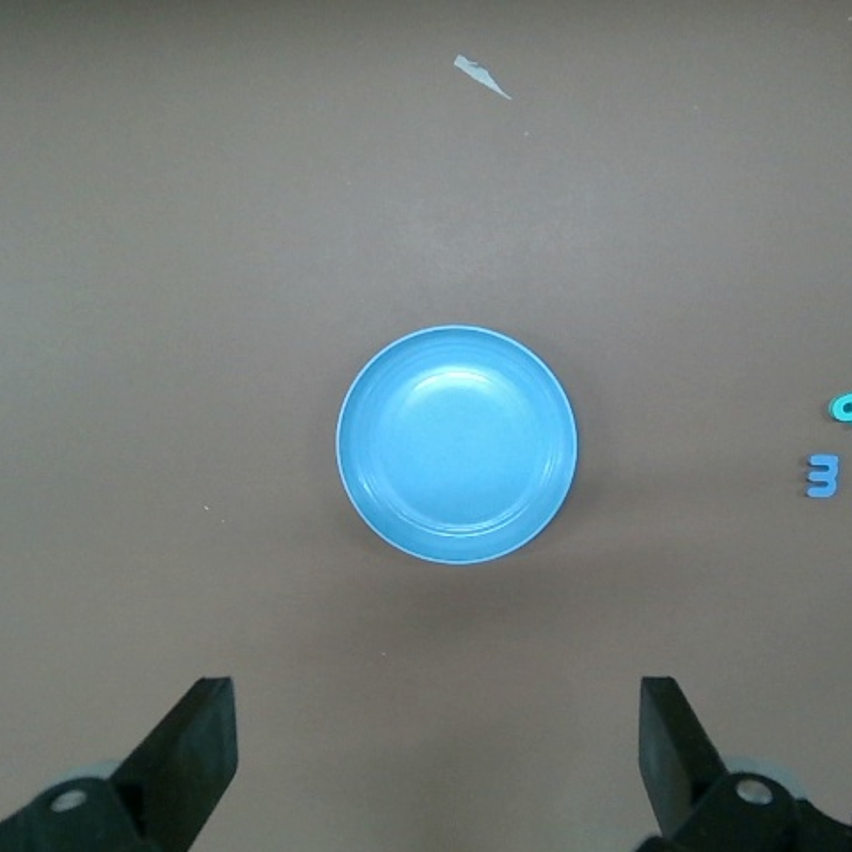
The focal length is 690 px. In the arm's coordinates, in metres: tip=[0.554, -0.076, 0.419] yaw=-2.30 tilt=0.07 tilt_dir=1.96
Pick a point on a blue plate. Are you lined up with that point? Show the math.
Blue plate: pixel (457, 444)
Spot straight below the gripper: (486, 432)
Gap right in the image ≈ -0.025 m
Gap up in the image ≈ -0.010 m
Image right, in the arm's axes = (cos(yaw), sin(yaw)) = (cos(-2.30), sin(-2.30)) = (-0.666, -0.746)
Image up, in the arm's axes = (-sin(yaw), cos(yaw)) = (0.746, -0.666)
Move = gap right × image right + gap up × image up = -0.025 × (-0.666, -0.746) + (-0.010) × (0.746, -0.666) = (0.009, 0.025) m
Goal = tip + move = (0.554, -0.076) + (0.009, 0.025) = (0.563, -0.051) m
Length of the move = √(0.009² + 0.025²) = 0.027 m
Lined up (within 0.02 m)? 0.027 ≥ 0.02, so no
